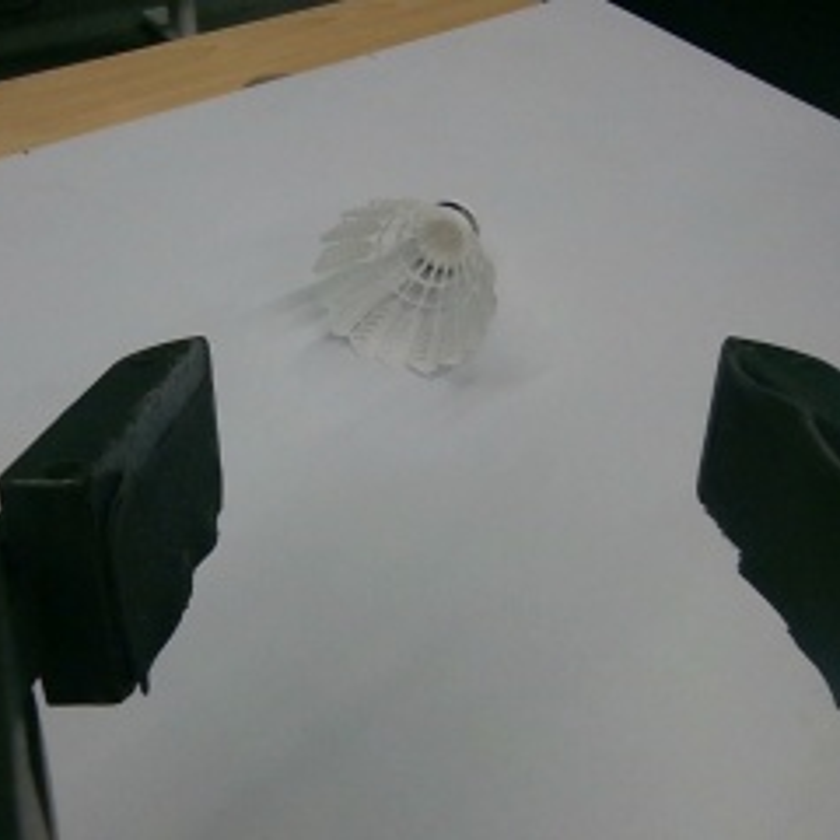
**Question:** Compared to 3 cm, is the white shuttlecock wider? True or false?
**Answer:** true

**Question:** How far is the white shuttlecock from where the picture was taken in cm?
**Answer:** around 28.8 cm

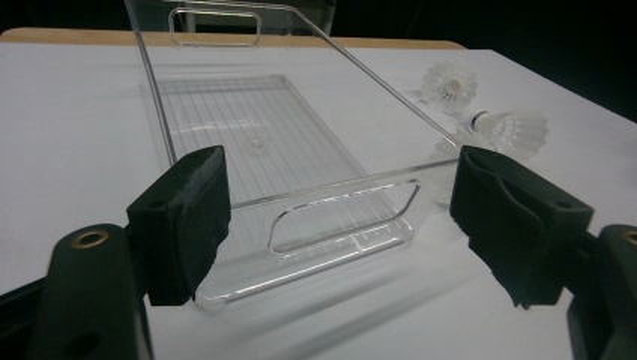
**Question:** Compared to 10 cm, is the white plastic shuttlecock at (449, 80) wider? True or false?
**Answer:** false

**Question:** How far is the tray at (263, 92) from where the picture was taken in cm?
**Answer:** around 35.3 cm

